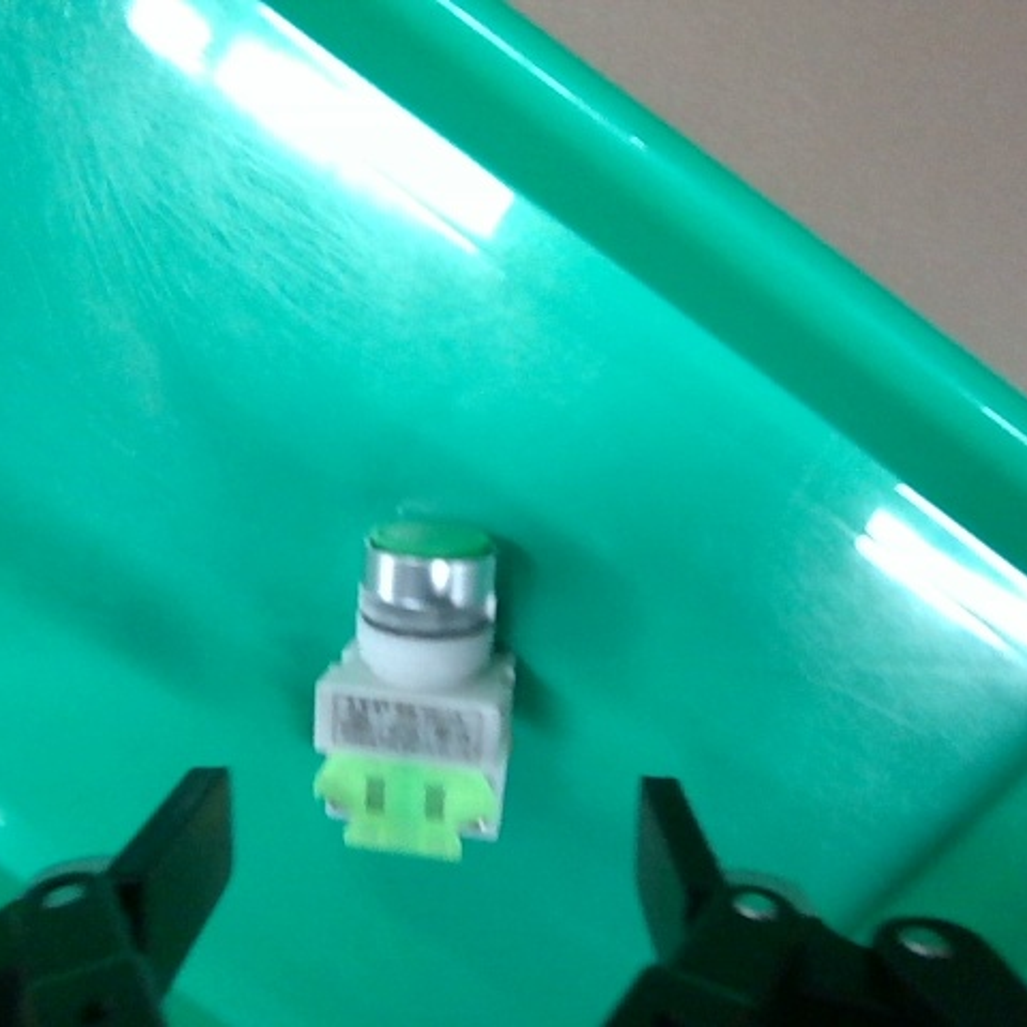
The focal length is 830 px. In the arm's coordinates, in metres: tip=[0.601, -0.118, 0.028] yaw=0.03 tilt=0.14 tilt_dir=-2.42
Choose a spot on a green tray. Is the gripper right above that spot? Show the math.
Green tray: at (118, 324)
Spot straight below the gripper: (434, 836)
Error right in the image ≈ -0.069 m
Error up in the image ≈ 0.102 m
Image right, in the arm's axes = (cos(yaw), sin(yaw)) = (cos(0.03), sin(0.03)) = (1.000, 0.030)
Image up, in the arm's axes = (-sin(yaw), cos(yaw)) = (-0.030, 1.000)
Move = error right × image right + error up × image up = -0.069 × (1.000, 0.030) + 0.102 × (-0.030, 1.000) = (-0.072, 0.100) m
Target = tip + move = (0.601, -0.118) + (-0.072, 0.100) = (0.529, -0.018) m
Distance to move = √((-0.072)² + 0.100²) = 0.123 m
Lined up (within 0.02 m)? 0.123 ≥ 0.02, so no
